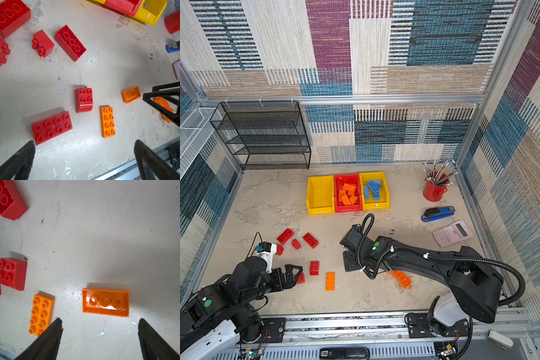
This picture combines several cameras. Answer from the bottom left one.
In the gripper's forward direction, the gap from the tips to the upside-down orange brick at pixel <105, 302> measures 4 cm.
